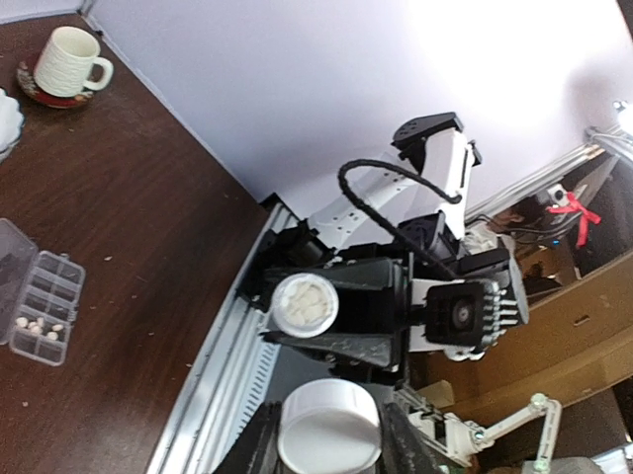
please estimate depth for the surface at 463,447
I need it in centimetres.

80.3 cm

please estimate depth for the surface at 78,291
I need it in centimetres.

32.8 cm

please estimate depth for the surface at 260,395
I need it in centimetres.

48.3 cm

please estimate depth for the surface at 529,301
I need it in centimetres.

265.6 cm

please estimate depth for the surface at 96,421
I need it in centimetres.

27.7 cm

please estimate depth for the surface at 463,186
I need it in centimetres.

39.6 cm

